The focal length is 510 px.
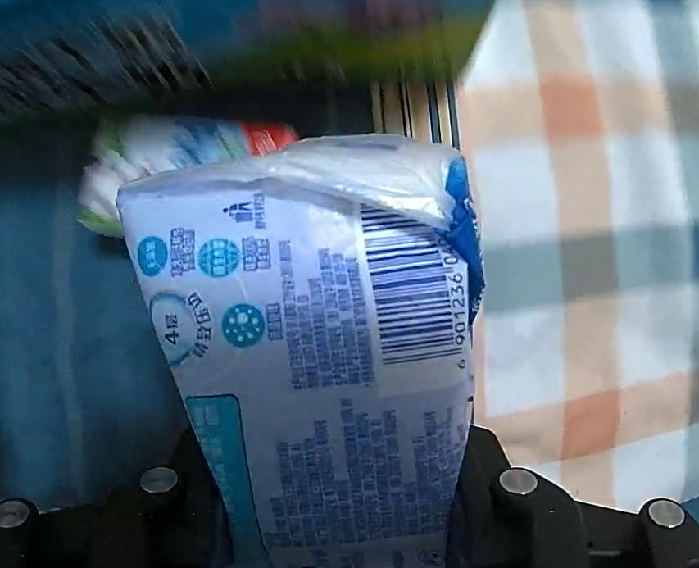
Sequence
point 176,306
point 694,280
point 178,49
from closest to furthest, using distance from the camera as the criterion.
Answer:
point 176,306, point 178,49, point 694,280

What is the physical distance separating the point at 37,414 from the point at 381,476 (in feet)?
0.752

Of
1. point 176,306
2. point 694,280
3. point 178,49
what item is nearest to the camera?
point 176,306

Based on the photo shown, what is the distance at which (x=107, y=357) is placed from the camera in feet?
0.748

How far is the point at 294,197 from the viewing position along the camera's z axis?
77mm

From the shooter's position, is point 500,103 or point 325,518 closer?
point 325,518

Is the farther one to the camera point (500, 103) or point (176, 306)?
point (500, 103)

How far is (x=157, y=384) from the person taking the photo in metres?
0.228

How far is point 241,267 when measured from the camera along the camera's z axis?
3.00 inches

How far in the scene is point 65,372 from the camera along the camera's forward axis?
228 millimetres

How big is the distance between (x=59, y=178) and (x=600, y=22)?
0.991 feet

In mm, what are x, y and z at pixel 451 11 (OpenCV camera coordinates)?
(33, -84, 139)

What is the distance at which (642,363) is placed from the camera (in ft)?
0.738

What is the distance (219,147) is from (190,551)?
0.165 meters

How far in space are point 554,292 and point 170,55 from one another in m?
0.193

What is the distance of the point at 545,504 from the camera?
0.071 metres

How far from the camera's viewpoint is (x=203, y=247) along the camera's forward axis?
0.248 feet

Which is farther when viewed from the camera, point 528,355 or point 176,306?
point 528,355

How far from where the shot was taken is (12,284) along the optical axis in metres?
0.229

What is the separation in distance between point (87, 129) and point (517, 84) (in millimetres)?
221

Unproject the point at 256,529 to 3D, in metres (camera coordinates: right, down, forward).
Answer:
(-0.016, 0.044, 0.082)

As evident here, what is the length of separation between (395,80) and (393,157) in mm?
142

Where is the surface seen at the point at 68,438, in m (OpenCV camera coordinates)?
(-0.146, 0.083, 0.227)
